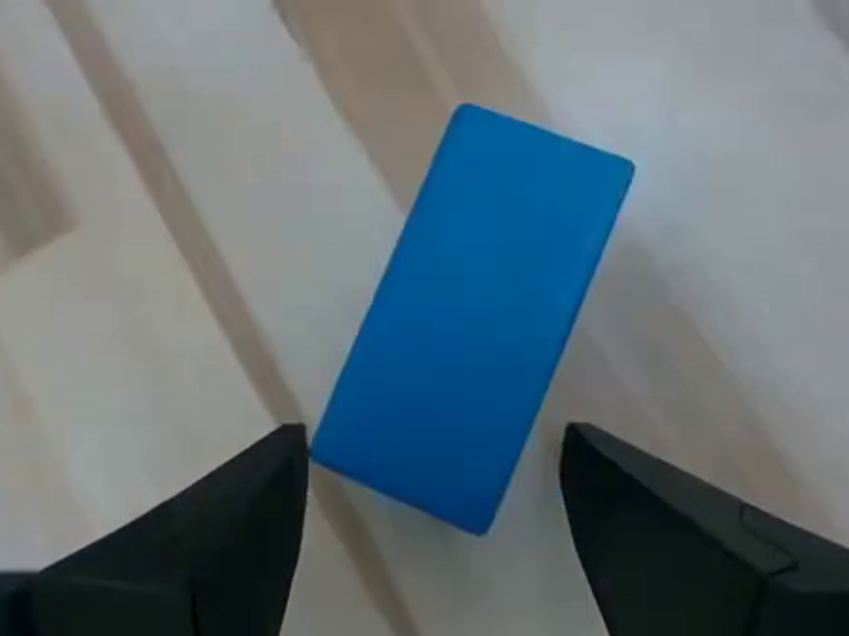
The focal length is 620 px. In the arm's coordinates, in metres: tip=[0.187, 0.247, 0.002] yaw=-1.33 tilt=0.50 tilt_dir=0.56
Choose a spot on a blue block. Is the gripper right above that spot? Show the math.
Blue block: pixel (478, 315)
Where the gripper would land: (441, 451)
Error right in the image ≈ 0.007 m
Error up in the image ≈ 0.023 m
Image right, in the arm's axes = (cos(yaw), sin(yaw)) = (cos(-1.33), sin(-1.33)) = (0.238, -0.971)
Image up, in the arm's axes = (-sin(yaw), cos(yaw)) = (0.971, 0.238)
Move = error right · image right + error up · image up = 0.007 · (0.238, -0.971) + 0.023 · (0.971, 0.238) = (0.024, -0.001) m
New position = tip + move = (0.187, 0.247) + (0.024, -0.001) = (0.211, 0.246) m
Length of the move = √(0.024² + (-0.001)²) = 0.024 m
Lined up (within 0.02 m)? 0.024 ≥ 0.02, so no
